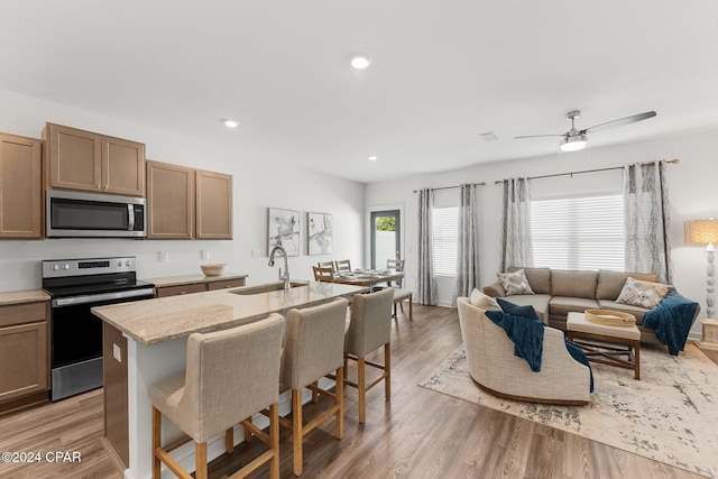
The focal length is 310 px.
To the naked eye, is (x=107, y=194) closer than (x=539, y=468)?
No

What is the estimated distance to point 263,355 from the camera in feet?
5.08

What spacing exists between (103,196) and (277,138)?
6.72 ft

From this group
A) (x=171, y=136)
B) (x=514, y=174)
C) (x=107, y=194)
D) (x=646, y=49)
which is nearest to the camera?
(x=646, y=49)

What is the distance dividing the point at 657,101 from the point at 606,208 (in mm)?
2084

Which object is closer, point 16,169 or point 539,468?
point 539,468

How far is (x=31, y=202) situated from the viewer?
2.76m

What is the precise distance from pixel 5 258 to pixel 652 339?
6.86m

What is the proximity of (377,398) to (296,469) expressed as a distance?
1.04m

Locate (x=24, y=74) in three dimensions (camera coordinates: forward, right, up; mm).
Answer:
(2580, -2753, 1356)

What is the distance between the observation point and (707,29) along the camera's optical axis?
6.82 ft

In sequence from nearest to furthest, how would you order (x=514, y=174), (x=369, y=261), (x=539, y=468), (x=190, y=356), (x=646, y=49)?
(x=190, y=356) → (x=539, y=468) → (x=646, y=49) → (x=514, y=174) → (x=369, y=261)

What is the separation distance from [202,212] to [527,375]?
3.94 m

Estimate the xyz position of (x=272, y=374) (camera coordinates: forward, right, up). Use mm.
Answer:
(1631, -452, -700)

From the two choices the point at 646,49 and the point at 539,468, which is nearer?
the point at 539,468

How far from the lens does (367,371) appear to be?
331 centimetres

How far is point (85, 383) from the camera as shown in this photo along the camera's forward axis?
2.85 meters

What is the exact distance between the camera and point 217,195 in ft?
13.6

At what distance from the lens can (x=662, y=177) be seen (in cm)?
438

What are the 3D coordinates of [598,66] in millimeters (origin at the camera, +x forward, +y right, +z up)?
(2523, 1926, 1389)

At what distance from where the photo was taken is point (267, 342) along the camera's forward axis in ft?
5.09

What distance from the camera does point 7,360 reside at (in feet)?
8.11

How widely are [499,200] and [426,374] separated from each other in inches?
148
